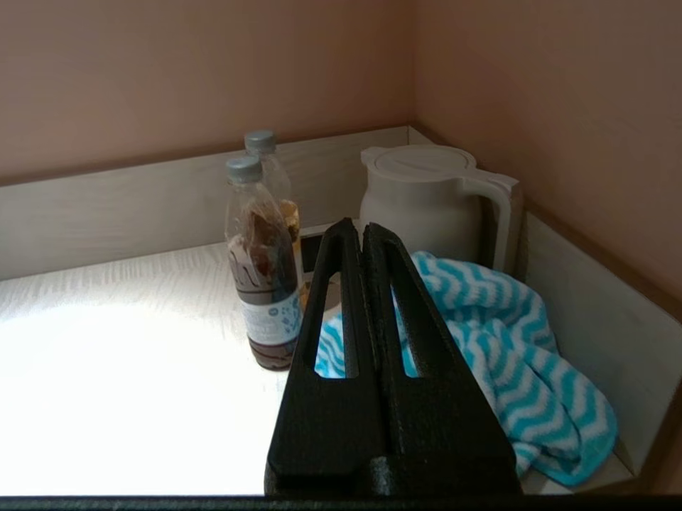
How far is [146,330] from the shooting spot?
58.5cm

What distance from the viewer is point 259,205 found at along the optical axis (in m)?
0.427

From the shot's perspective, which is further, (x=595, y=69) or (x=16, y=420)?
(x=16, y=420)

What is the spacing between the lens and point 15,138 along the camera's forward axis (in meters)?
0.633

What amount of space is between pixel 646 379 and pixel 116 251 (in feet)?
2.359

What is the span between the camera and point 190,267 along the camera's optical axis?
705 mm

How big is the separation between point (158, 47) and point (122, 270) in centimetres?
34.1

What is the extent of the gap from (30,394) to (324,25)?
606 mm

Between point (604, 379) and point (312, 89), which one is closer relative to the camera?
point (604, 379)

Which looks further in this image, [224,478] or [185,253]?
[185,253]

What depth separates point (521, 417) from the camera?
1.196 ft

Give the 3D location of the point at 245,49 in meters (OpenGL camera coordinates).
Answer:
(-0.137, 0.293, -0.644)

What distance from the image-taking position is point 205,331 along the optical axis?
575 mm

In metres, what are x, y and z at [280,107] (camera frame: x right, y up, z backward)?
(-0.094, 0.227, -0.699)

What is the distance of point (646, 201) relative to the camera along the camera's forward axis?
0.341 m

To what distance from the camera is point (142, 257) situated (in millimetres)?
742

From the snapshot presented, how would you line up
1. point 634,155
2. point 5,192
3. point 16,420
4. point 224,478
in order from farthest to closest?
point 5,192, point 16,420, point 224,478, point 634,155

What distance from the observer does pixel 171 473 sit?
16.06 inches

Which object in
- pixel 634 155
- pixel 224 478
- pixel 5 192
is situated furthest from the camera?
pixel 5 192

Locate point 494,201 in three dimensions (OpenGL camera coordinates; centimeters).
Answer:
(14.7, 5.2, -44.6)

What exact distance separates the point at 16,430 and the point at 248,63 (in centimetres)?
53.9

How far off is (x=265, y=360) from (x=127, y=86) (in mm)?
437

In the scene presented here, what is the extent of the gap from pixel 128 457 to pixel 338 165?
0.508 metres
